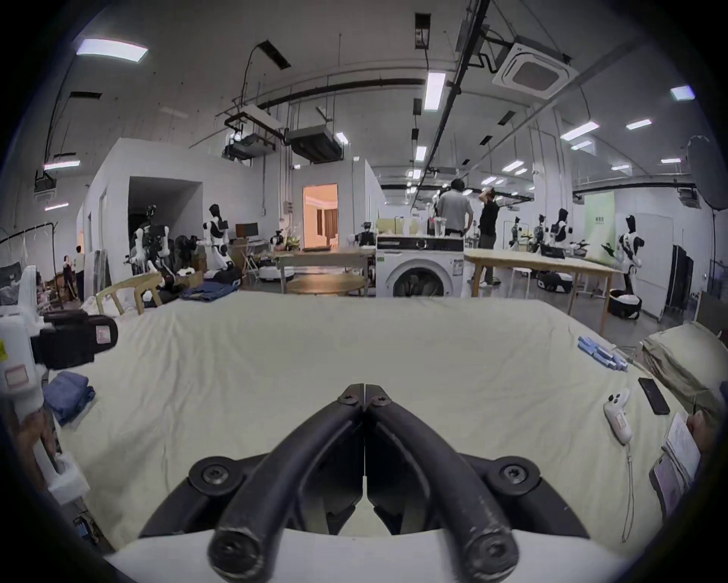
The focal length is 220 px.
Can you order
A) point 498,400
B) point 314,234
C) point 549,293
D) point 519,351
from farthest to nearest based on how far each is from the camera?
point 314,234, point 549,293, point 519,351, point 498,400

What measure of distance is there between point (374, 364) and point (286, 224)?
20.963ft

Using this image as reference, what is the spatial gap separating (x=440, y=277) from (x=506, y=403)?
1117 mm

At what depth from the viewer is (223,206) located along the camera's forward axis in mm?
4385

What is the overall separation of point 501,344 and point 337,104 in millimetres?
7351

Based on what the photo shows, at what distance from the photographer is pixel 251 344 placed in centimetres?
54.5

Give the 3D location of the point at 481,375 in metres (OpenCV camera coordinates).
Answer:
(0.256, 0.183, 0.403)

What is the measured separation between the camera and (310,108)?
499.8 cm

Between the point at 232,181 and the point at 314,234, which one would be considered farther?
the point at 314,234

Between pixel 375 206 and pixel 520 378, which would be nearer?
pixel 520 378

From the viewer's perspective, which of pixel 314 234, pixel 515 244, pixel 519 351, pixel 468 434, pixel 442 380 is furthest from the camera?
pixel 314 234

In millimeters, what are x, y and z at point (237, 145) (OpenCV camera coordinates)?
(-3275, -3785, 4086)

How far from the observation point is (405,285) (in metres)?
1.448

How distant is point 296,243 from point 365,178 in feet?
16.217

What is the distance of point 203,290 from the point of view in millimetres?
961

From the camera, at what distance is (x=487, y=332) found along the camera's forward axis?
598mm

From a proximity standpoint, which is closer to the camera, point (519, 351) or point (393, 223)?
point (519, 351)

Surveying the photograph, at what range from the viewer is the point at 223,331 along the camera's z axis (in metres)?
0.604

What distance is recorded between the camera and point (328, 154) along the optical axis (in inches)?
203.86

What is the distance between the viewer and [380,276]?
1.422 metres

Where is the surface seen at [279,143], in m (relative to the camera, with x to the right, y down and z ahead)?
(-2.487, -4.345, 5.044)

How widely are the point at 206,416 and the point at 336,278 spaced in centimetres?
178.9

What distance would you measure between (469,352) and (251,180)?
6799mm
